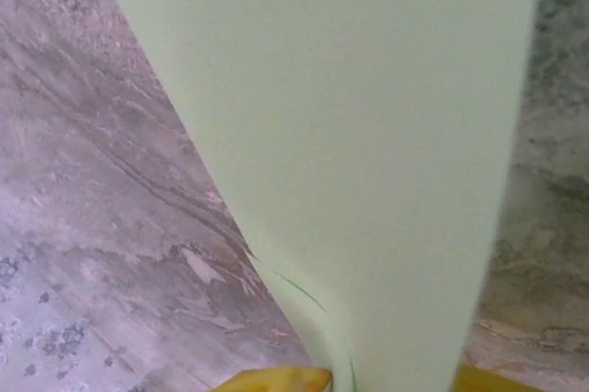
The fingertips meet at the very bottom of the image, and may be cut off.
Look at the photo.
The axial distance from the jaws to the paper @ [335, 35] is 0.7 cm.
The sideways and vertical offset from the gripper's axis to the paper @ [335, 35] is 0.5 cm left and 6.2 cm up.
